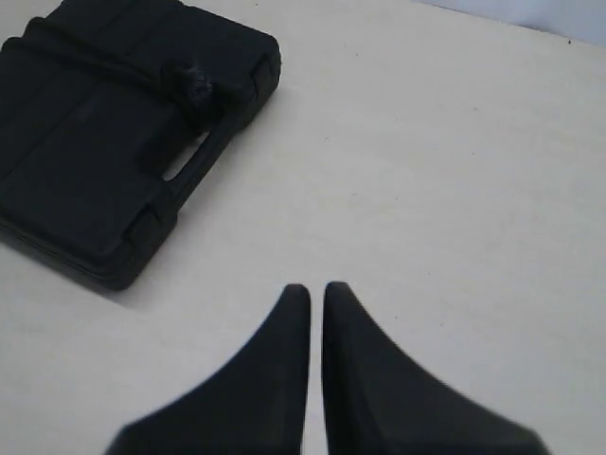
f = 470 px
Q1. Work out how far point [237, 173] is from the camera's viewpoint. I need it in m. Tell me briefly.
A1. Roughly 0.447 m.

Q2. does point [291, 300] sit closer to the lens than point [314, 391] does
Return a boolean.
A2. True

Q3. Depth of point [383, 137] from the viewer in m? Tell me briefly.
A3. Close to 0.486 m.

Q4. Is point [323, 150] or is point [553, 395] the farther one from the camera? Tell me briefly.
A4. Point [323, 150] is the more distant one.

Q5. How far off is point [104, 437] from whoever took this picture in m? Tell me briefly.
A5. Roughly 0.319 m from the viewpoint.

